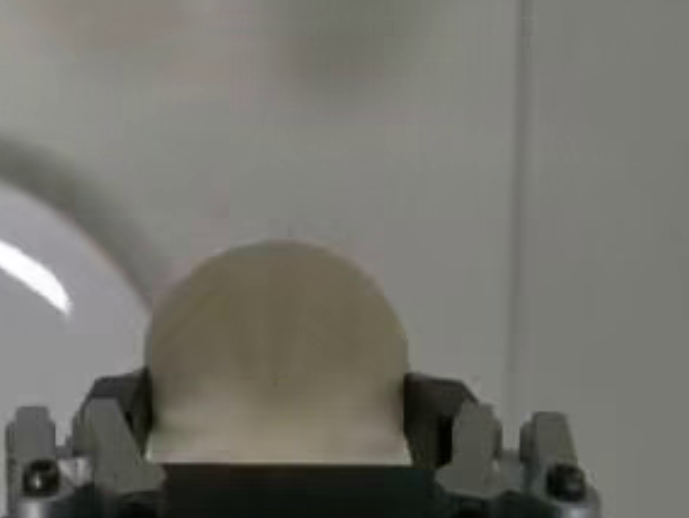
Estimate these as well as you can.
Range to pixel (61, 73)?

about 40.7cm

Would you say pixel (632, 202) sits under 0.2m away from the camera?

nope

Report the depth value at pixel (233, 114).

about 44.7cm

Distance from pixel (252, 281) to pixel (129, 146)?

about 22.5cm

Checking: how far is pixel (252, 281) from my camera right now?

about 22.8cm

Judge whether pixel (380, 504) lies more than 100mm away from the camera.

yep

